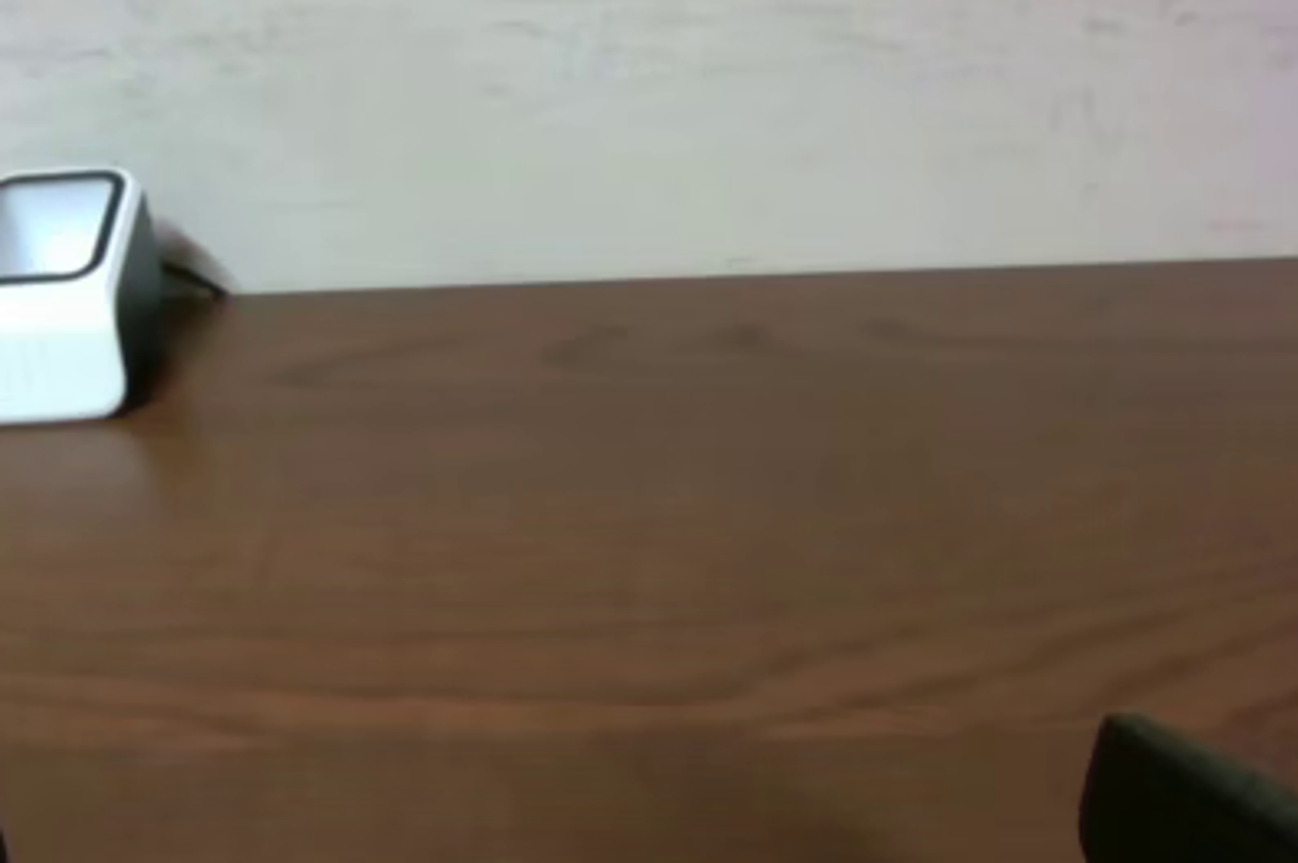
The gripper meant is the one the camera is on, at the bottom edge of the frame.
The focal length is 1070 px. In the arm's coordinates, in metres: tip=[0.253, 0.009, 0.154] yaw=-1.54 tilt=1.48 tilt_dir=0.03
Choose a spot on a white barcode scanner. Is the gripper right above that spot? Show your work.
White barcode scanner: pixel (47, 289)
Going straight down, the gripper lands: below the image
Gap right in the image ≈ -0.214 m
Gap up in the image ≈ 0.381 m
Image right, in the arm's axes = (cos(yaw), sin(yaw)) = (cos(-1.54), sin(-1.54)) = (0.031, -1.000)
Image up, in the arm's axes = (-sin(yaw), cos(yaw)) = (1.000, 0.031)
Move = gap right * image right + gap up * image up = -0.214 * (0.031, -1.000) + 0.381 * (1.000, 0.031) = (0.374, 0.226) m
New position = tip + move = (0.253, 0.009) + (0.374, 0.226) = (0.627, 0.235) m
Distance to move = sqrt(0.374^2 + 0.226^2) = 0.437 m
Lined up (within 0.02 m)? 0.437 >= 0.02, so no
